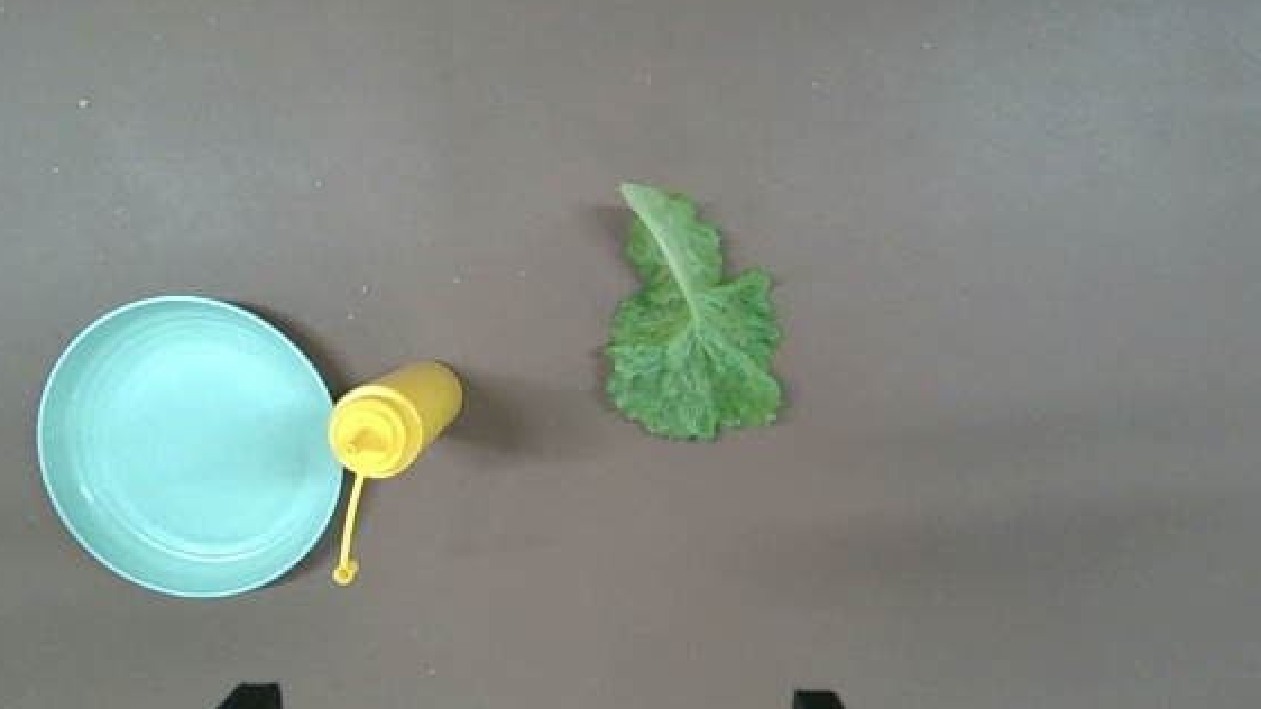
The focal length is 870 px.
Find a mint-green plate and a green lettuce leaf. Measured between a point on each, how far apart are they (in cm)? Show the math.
Mint-green plate: at (189, 467), depth ≈ 57.6 cm
Green lettuce leaf: at (694, 335), depth ≈ 54.4 cm
Difference across the image ≈ 34.3 cm
Depth difference = 57.6 - 54.4 = 3.2 cm
Distance = √(difference across the image² + depth difference²) = √(34.3² + 3.2²) = 34.4 cm
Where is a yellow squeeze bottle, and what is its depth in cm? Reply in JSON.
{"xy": [384, 422], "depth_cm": 42.1}
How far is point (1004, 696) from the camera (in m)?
0.60
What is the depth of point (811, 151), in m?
0.55
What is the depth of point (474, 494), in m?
0.58
